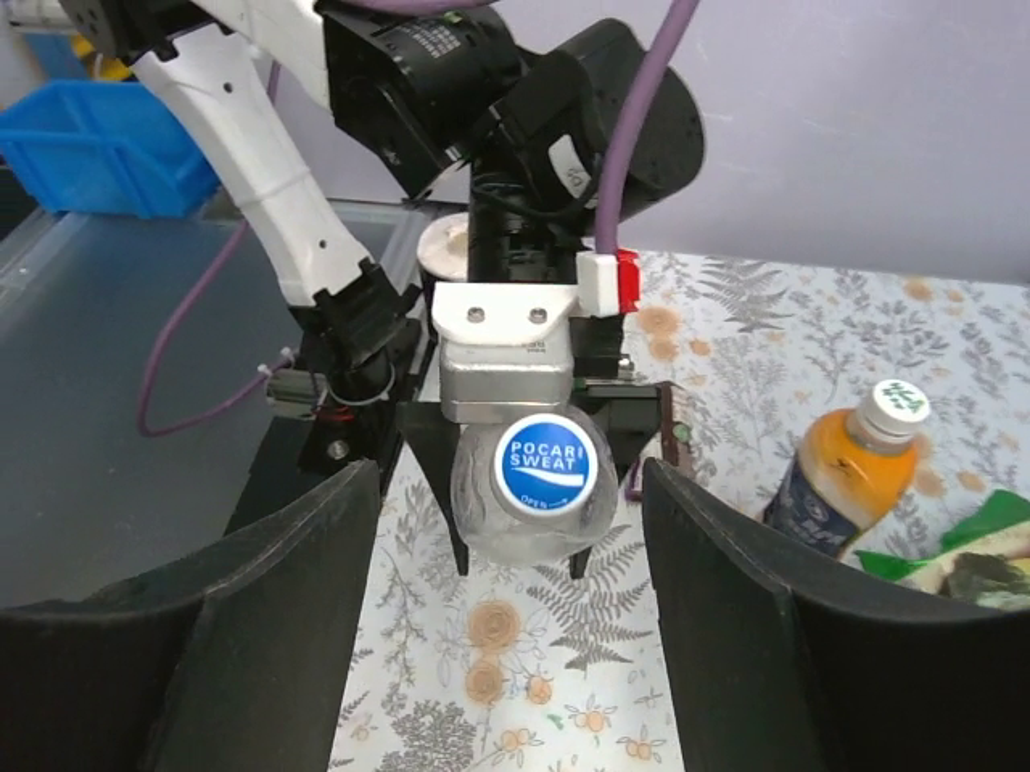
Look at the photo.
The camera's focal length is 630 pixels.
From this vantage point, how far off is the small orange bottle? Use m. Leave out the unit. -> 0.348
Wider than 0.01 m? I mean the blue bottle cap. -> Yes
